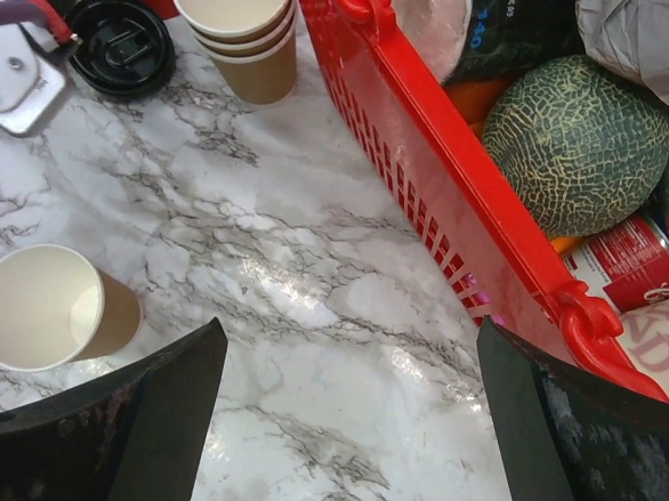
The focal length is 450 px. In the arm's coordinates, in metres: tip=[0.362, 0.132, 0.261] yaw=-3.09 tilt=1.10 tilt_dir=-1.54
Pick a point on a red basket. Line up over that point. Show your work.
Red basket: pixel (386, 80)
Spot straight below the gripper: (354, 364)
Gap right in the image ≈ 0.016 m
Gap up in the image ≈ 0.112 m
Image right, in the arm's axes = (cos(yaw), sin(yaw)) = (cos(-3.09), sin(-3.09)) = (-0.999, -0.052)
Image up, in the arm's axes = (-sin(yaw), cos(yaw)) = (0.052, -0.999)
Move = gap right * image right + gap up * image up = 0.016 * (-0.999, -0.052) + 0.112 * (0.052, -0.999) = (-0.010, -0.113) m
Target = tip + move = (0.362, 0.132) + (-0.010, -0.113) = (0.352, 0.019) m
Length of the move = sqrt((-0.010)^2 + (-0.113)^2) = 0.113 m
Lined up before moving (within 0.02 m)? 0.113 >= 0.02, so no
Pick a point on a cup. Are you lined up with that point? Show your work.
Cup: pixel (66, 313)
Spot straight below the gripper: (354, 364)
Gap right in the image ≈ -0.248 m
Gap up in the image ≈ 0.045 m
Image right, in the arm's axes = (cos(yaw), sin(yaw)) = (cos(-3.09), sin(-3.09)) = (-0.999, -0.052)
Image up, in the arm's axes = (-sin(yaw), cos(yaw)) = (0.052, -0.999)
Move = gap right * image right + gap up * image up = -0.248 * (-0.999, -0.052) + 0.045 * (0.052, -0.999) = (0.250, -0.032) m
Target = tip + move = (0.362, 0.132) + (0.250, -0.032) = (0.612, 0.100) m
Length of the move = sqrt(0.250^2 + (-0.032)^2) = 0.252 m
Lined up (within 0.02 m)? 0.252 >= 0.02, so no
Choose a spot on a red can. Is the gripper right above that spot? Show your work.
Red can: pixel (630, 265)
Spot straight below the gripper: (354, 364)
Gap right in the image ≈ 0.193 m
Gap up in the image ≈ 0.061 m
Image right, in the arm's axes = (cos(yaw), sin(yaw)) = (cos(-3.09), sin(-3.09)) = (-0.999, -0.052)
Image up, in the arm's axes = (-sin(yaw), cos(yaw)) = (0.052, -0.999)
Move = gap right * image right + gap up * image up = 0.193 * (-0.999, -0.052) + 0.061 * (0.052, -0.999) = (-0.190, -0.071) m
Target = tip + move = (0.362, 0.132) + (-0.190, -0.071) = (0.172, 0.061) m
Length of the move = sqrt((-0.190)^2 + (-0.071)^2) = 0.203 m
Lined up (within 0.02 m)? 0.203 >= 0.02, so no
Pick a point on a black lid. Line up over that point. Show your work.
Black lid: pixel (126, 56)
Spot straight below the gripper: (354, 364)
Gap right in the image ≈ -0.214 m
Gap up in the image ≈ 0.285 m
Image right, in the arm's axes = (cos(yaw), sin(yaw)) = (cos(-3.09), sin(-3.09)) = (-0.999, -0.052)
Image up, in the arm's axes = (-sin(yaw), cos(yaw)) = (0.052, -0.999)
Move = gap right * image right + gap up * image up = -0.214 * (-0.999, -0.052) + 0.285 * (0.052, -0.999) = (0.229, -0.274) m
Target = tip + move = (0.362, 0.132) + (0.229, -0.274) = (0.591, -0.142) m
Length of the move = sqrt(0.229^2 + (-0.274)^2) = 0.357 m
Lined up before moving (within 0.02 m)? 0.357 >= 0.02, so no
